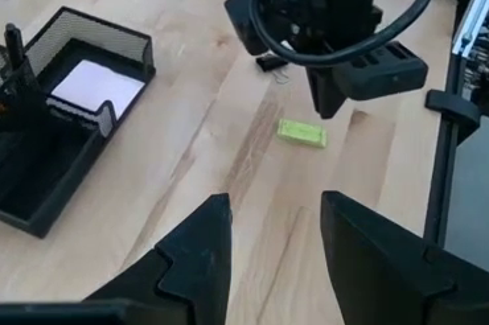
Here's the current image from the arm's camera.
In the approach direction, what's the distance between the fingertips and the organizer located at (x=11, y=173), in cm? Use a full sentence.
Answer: The fingertips would draw level with the organizer located at (x=11, y=173) after a forward move of 24.5 cm.
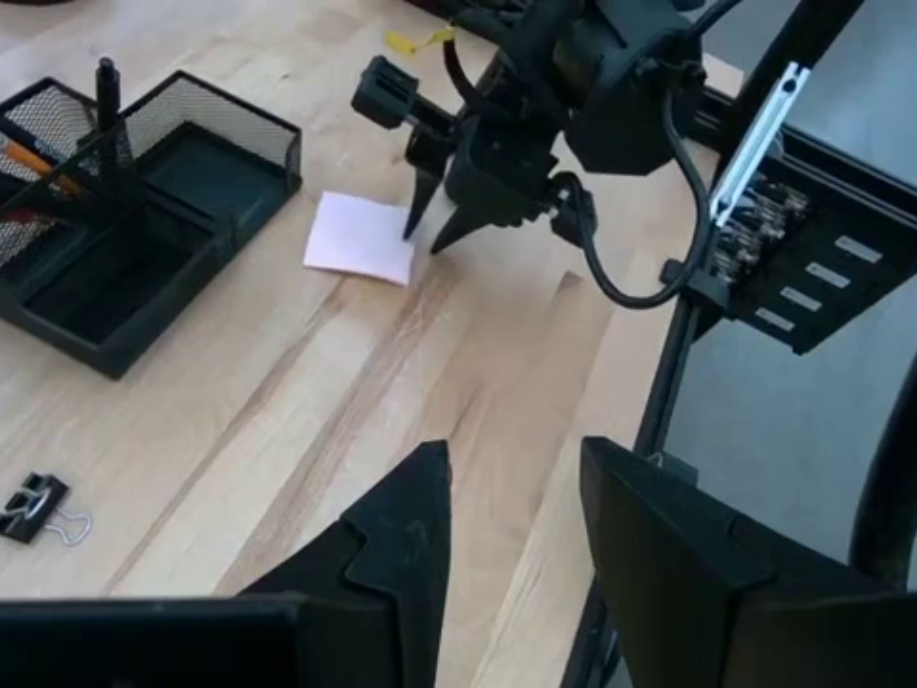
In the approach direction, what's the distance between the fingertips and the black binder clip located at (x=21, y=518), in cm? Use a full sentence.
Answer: The fingertips would draw level with the black binder clip located at (x=21, y=518) after a forward move of 16.0 cm.
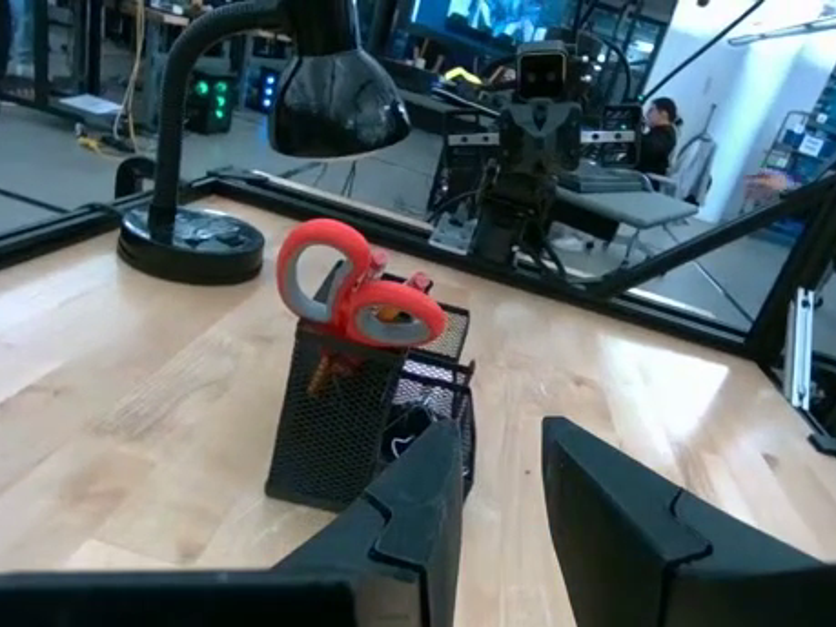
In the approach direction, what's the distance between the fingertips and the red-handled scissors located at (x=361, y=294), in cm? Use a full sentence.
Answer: The fingertips would draw level with the red-handled scissors located at (x=361, y=294) after a forward move of 13.4 cm.
